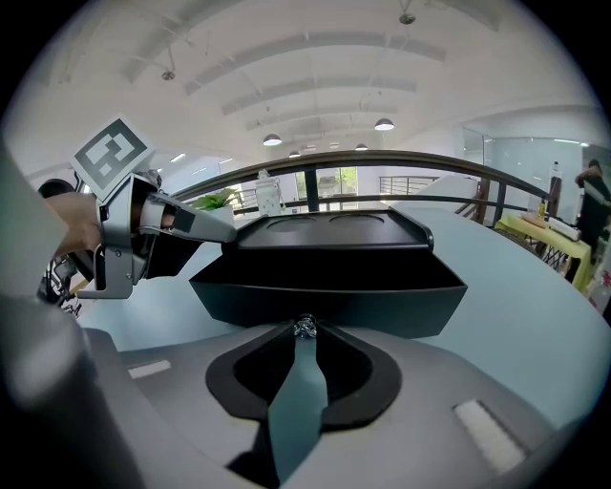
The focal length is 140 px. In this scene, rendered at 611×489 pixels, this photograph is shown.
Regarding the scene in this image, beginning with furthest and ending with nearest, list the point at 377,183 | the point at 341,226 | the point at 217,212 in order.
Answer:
the point at 377,183 → the point at 217,212 → the point at 341,226

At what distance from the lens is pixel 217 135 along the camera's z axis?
3205 mm

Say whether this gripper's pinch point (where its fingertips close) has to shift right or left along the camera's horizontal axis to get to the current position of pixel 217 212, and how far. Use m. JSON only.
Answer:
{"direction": "left", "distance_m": 0.328}

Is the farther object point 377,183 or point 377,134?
point 377,183

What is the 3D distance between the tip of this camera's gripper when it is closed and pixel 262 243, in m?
0.083

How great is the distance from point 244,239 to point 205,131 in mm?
4798

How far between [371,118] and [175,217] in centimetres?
676.1

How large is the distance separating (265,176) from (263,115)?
5.222m

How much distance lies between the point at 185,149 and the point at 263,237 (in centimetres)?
443.0

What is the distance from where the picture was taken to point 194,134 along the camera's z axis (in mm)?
2543

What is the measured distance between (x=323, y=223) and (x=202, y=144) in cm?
476.4

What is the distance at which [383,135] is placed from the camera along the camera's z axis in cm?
484.9

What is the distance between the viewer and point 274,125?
4315 mm

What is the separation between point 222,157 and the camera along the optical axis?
3.833 m

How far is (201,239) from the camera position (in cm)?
13.0

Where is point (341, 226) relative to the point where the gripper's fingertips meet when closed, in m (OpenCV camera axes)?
(0.052, -0.076, 0.064)

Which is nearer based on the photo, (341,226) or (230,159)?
(341,226)

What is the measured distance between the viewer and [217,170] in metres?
4.693

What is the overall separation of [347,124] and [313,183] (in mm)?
6178

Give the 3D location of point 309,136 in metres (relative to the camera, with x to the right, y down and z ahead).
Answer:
(0.231, -4.695, 5.287)

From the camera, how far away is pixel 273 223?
216mm

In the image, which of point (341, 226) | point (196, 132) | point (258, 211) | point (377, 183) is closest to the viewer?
point (341, 226)

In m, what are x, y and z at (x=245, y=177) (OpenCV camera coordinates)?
(-0.331, -0.389, 0.737)

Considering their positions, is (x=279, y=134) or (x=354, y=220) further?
(x=279, y=134)

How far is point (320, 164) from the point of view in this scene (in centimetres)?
66.0

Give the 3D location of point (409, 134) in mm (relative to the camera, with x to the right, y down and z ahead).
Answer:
(3379, -3608, 3333)
